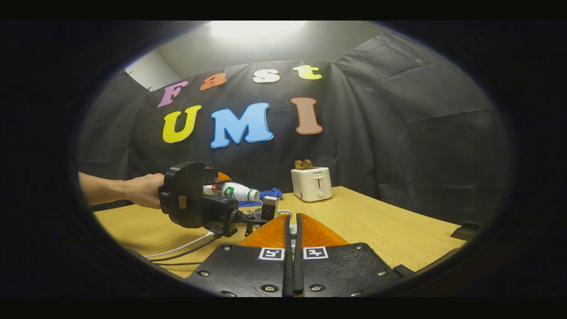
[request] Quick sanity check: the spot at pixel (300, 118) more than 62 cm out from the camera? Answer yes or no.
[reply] Yes
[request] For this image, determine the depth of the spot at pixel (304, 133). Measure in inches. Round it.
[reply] 31 in
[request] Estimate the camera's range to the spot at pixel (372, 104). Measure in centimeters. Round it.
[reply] 59 cm
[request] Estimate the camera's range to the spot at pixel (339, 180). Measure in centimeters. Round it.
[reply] 76 cm
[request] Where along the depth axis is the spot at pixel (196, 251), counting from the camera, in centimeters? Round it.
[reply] 20 cm
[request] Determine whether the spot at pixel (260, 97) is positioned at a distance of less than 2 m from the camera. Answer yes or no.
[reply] Yes
